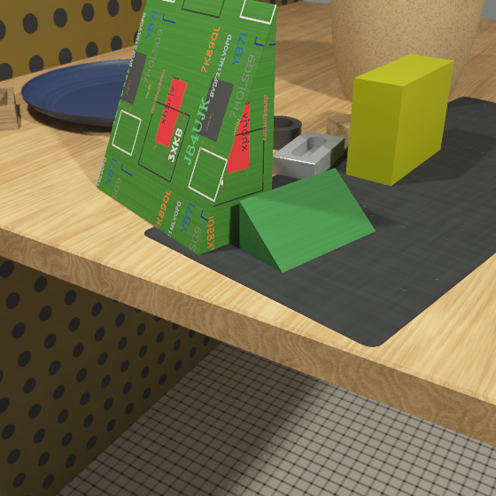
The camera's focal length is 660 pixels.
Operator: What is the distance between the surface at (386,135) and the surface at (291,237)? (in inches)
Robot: 6.0
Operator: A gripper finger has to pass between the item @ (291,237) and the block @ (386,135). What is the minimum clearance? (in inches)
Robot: 2.9
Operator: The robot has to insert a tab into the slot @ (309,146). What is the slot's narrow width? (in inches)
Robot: 0.7
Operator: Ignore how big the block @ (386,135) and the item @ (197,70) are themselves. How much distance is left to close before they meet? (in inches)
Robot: 4.7
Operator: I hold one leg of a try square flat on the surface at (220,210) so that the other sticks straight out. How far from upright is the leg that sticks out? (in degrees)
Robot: 90
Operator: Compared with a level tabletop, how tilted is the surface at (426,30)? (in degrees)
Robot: 85
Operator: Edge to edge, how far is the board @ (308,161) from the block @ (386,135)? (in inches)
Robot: 0.7
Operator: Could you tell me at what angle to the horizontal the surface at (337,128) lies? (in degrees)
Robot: 89
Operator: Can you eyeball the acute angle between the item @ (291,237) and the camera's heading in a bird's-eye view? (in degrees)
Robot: 50
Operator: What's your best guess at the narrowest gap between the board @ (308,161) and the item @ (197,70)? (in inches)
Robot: 2.7
